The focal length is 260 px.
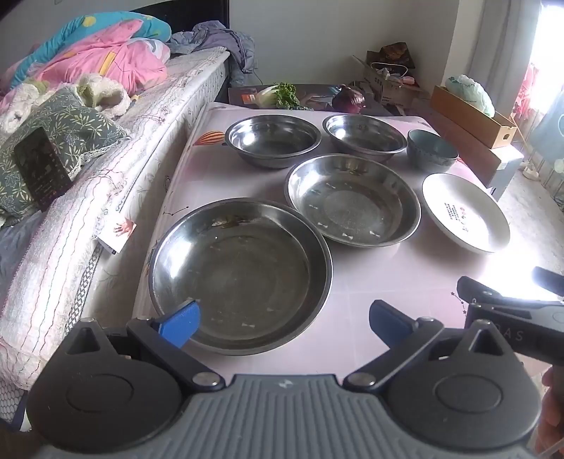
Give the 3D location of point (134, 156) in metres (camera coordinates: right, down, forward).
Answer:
(-0.270, -0.152, 0.400)

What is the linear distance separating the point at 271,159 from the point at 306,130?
0.116m

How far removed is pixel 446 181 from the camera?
413mm

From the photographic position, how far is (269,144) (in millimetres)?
472

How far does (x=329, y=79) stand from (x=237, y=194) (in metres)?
1.859

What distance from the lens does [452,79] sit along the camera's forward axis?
35.61 inches

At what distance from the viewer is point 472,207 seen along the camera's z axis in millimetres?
396

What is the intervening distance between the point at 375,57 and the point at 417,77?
1.183 feet

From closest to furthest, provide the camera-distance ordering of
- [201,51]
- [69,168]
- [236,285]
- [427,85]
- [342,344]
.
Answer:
[342,344] < [236,285] < [69,168] < [201,51] < [427,85]

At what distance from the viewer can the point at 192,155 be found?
47.3 cm

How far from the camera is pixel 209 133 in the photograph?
0.526 m

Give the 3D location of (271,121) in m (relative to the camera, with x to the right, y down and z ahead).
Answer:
(-0.026, -0.235, 0.476)

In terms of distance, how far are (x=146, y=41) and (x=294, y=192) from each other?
1.016 metres

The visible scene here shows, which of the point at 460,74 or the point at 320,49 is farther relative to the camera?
the point at 320,49

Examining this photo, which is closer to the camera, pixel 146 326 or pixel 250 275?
pixel 146 326

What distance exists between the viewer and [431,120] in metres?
1.032

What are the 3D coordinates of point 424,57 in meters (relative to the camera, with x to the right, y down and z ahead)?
(0.954, -1.263, 1.281)

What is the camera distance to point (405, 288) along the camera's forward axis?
29.9 cm

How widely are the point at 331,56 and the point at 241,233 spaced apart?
1.927 meters

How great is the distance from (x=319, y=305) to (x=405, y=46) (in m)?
2.024

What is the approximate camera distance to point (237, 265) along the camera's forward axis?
0.311 metres

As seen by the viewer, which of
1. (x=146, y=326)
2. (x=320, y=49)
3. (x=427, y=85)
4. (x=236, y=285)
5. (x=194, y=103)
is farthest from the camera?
(x=320, y=49)
